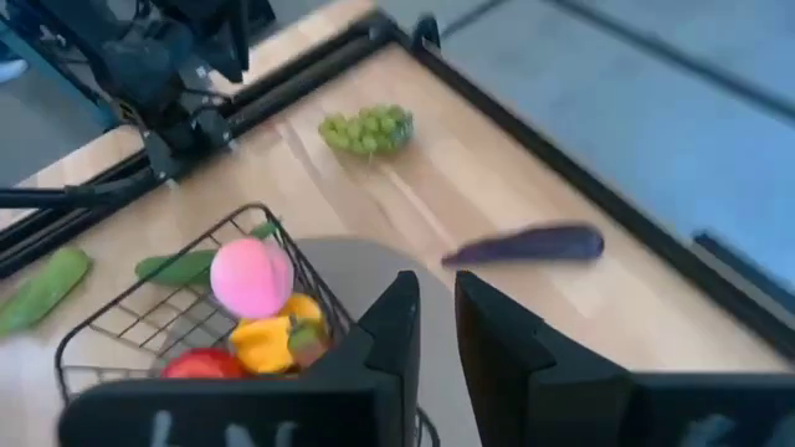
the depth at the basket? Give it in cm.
Depth: 49.2 centimetres.

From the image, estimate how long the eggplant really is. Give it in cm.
Looks like 14.5 centimetres.

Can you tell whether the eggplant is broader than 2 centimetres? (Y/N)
Y

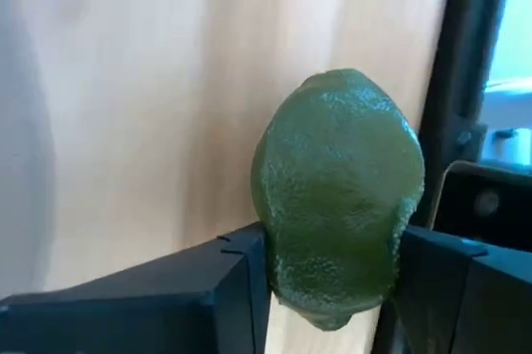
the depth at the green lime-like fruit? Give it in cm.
Depth: 8.7 centimetres.

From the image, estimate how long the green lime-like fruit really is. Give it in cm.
Looks like 7.3 centimetres.

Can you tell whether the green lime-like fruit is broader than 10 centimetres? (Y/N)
N

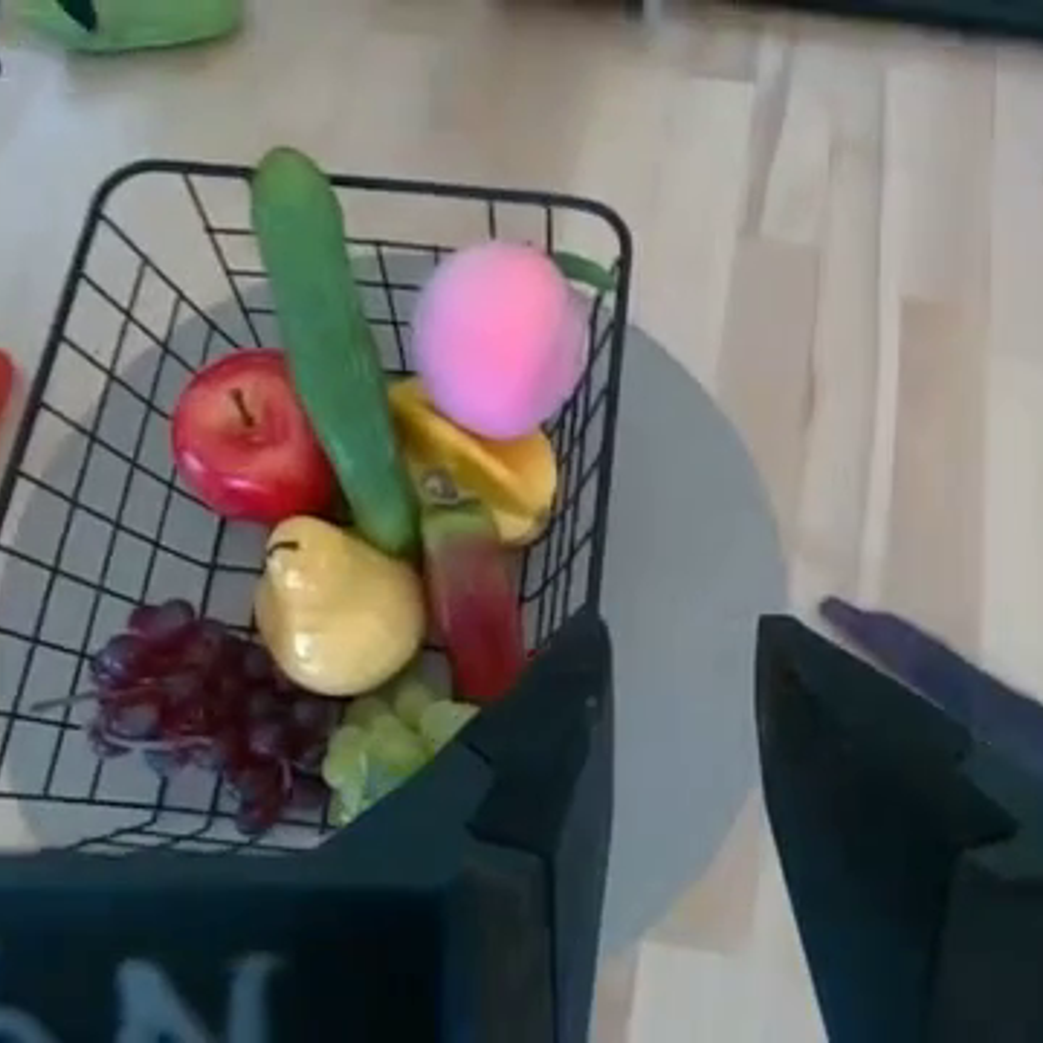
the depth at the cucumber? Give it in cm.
Depth: 37.4 centimetres.

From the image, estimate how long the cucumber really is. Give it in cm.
Looks like 16.6 centimetres.

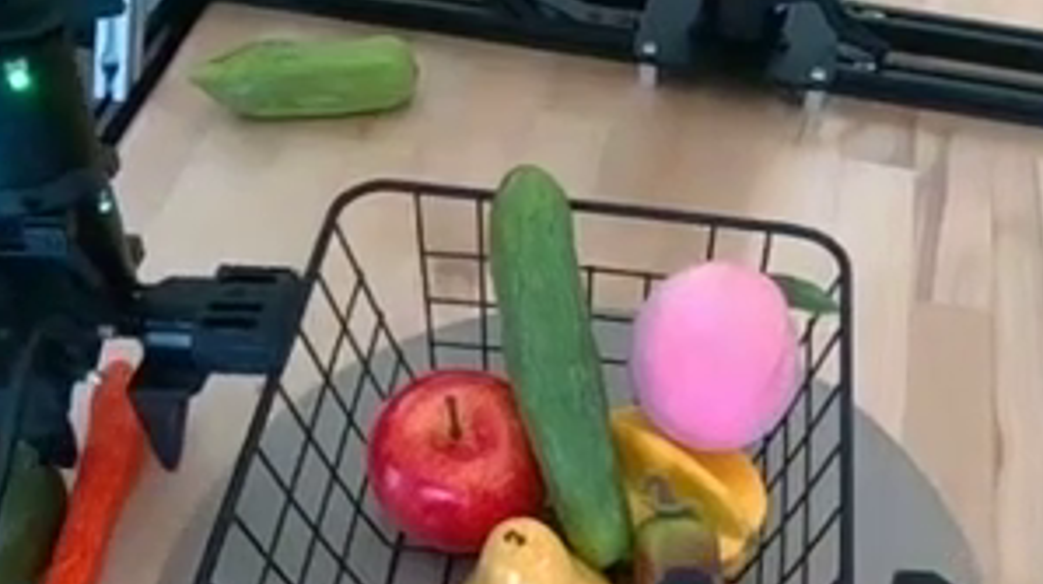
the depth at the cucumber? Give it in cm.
Depth: 46.3 centimetres.

